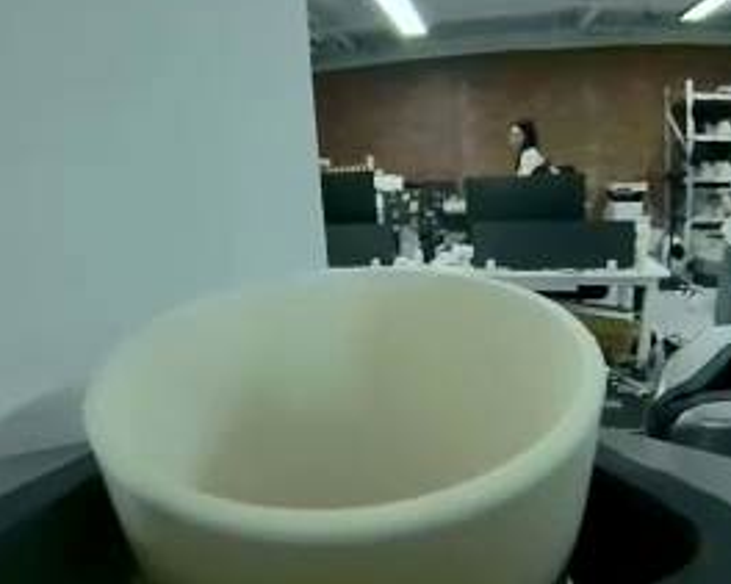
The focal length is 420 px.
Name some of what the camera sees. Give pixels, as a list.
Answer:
- cream cup (341, 480)

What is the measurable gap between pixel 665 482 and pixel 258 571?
72 mm

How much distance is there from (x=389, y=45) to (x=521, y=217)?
241.0cm

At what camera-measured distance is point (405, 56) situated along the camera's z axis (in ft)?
10.83

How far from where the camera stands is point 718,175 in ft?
9.68

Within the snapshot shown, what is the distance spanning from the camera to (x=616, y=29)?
10.100 feet

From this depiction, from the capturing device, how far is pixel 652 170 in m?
3.44

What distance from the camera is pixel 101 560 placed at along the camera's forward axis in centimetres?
7.2

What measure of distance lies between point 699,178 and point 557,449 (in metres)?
4.22

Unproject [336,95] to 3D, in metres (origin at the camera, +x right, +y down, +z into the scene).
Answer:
(-0.246, -1.736, 3.424)

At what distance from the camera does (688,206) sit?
10.201 feet

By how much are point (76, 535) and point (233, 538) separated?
0.04m

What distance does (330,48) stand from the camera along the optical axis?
10.876 feet

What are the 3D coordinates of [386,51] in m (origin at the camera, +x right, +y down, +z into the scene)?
(0.204, -2.104, 3.290)

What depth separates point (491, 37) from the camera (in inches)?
126.02
